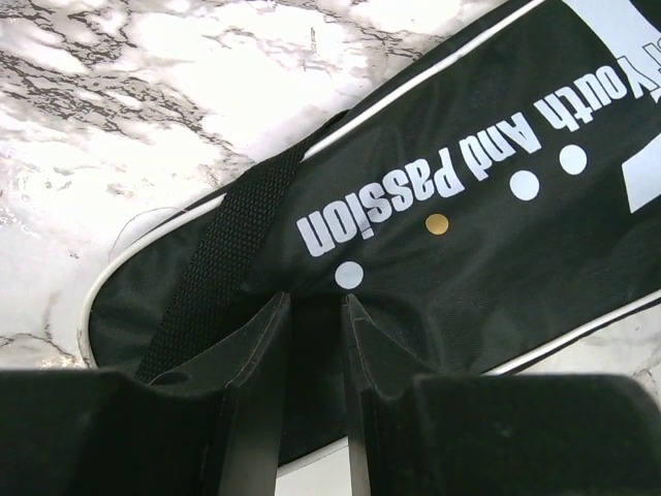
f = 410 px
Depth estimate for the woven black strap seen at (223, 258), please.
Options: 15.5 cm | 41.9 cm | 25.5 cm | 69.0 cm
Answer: 15.5 cm
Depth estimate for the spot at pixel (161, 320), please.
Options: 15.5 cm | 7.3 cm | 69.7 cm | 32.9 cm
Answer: 15.5 cm
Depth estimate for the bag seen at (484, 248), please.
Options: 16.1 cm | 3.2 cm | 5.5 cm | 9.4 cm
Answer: 16.1 cm
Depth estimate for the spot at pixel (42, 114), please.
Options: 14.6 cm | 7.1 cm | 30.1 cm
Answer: 14.6 cm
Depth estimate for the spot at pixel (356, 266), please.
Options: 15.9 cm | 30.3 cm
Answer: 15.9 cm
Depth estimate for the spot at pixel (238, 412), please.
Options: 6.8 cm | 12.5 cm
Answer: 6.8 cm
